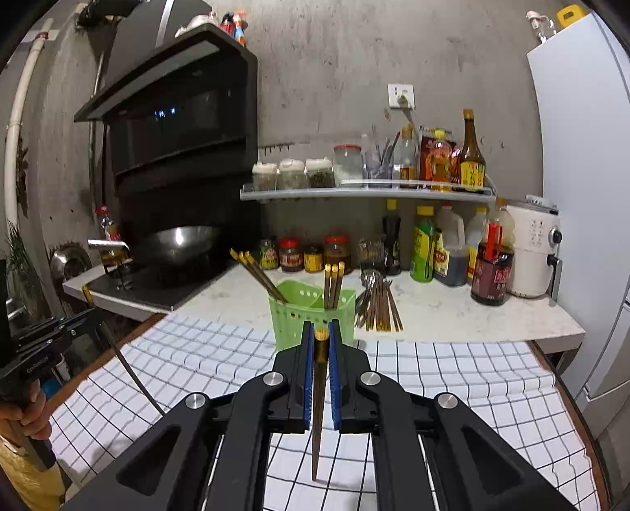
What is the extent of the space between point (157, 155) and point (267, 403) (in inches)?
46.19

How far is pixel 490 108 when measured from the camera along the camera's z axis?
1.966 feet

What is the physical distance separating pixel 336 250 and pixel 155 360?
2.011 ft

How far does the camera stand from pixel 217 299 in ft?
2.29

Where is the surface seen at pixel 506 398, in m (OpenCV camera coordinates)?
(0.315, 0.230, 0.268)

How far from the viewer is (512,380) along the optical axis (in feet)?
0.94

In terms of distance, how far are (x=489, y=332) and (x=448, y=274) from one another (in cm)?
27.3

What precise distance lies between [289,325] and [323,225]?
1.725 feet

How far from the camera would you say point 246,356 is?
44.5cm

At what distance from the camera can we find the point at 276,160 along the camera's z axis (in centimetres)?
84.8

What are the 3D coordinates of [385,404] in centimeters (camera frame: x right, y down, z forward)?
(2.0, 4.3, 6.1)

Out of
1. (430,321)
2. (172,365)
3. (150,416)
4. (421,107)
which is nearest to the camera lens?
(150,416)

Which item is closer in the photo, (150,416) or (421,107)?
(150,416)

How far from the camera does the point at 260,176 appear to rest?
76.8cm

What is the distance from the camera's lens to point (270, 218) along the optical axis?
0.92 metres

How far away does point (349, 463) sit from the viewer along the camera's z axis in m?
0.23

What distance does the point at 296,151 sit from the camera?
823 mm

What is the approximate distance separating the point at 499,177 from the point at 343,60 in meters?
0.68

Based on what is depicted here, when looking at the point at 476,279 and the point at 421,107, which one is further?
the point at 421,107

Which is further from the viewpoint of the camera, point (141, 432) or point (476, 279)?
point (476, 279)

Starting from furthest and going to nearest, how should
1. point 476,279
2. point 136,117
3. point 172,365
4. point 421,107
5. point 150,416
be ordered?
point 136,117 > point 421,107 > point 476,279 > point 172,365 > point 150,416

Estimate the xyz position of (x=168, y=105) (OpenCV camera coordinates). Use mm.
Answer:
(-622, -649, 792)

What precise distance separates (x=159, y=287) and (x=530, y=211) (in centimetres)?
120.0
